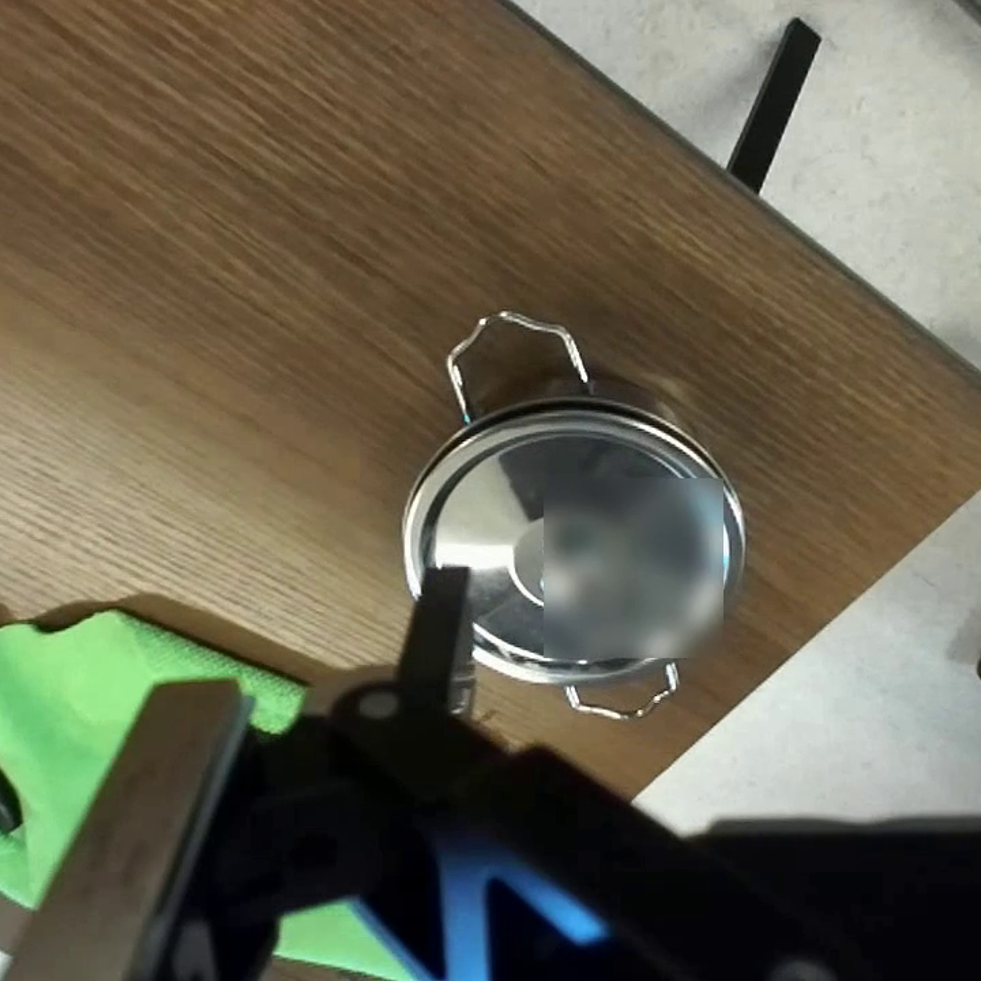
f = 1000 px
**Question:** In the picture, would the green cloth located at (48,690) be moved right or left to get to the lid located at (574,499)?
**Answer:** Right

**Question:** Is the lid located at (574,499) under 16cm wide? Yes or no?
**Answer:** Yes

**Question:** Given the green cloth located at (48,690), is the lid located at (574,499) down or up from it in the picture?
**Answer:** Up

